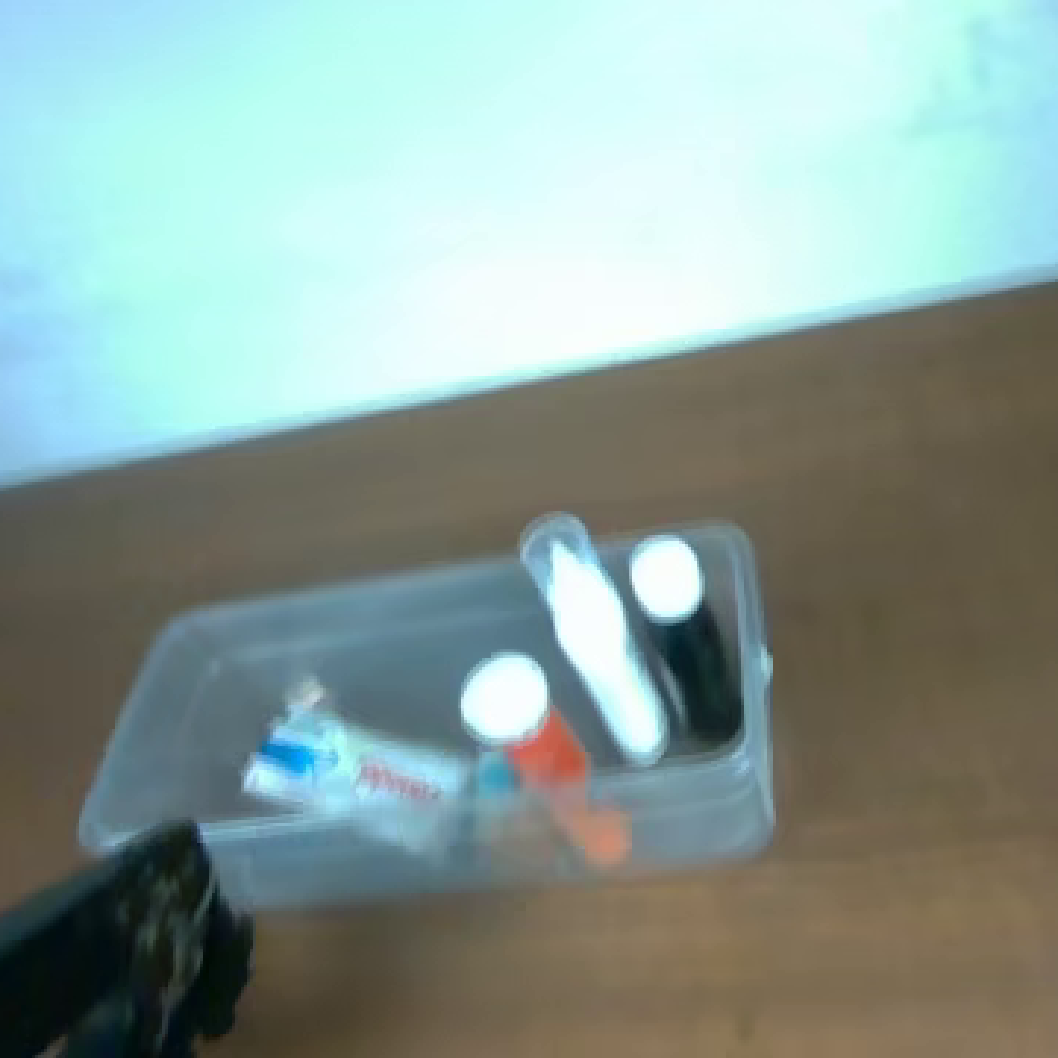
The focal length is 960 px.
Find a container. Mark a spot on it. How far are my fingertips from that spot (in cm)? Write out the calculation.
Where the fingertips would meet: pixel (668, 875), depth ≈ 9.5 cm
Container: pixel (389, 636), depth ≈ 52.0 cm
Ahead = object depth − fingertip depth = 52.0 − 9.5 = 42.5 cm
Right of the fingertips ≈ -15.3 cm
Down from the fingertips ≈ 2.6 cm
Straight-line distance = √(ahead² + right² + down²) = √(42.5² + (-15.3)² + 2.6²) = 45.2 cm
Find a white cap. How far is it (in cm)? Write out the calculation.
Position in the image: (506, 689)
Opposite edges: (505, 653), (505, 745)
Span in pixels = 745 − 653 = 92 px
Actual span ≈ 3.7 cm
Depth = focal length × actual span ÷ span in pixels = 960 × 3.7 ÷ 92 = 38.6 cm
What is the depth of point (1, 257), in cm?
67.9
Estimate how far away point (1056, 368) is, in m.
0.62
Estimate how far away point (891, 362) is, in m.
0.67
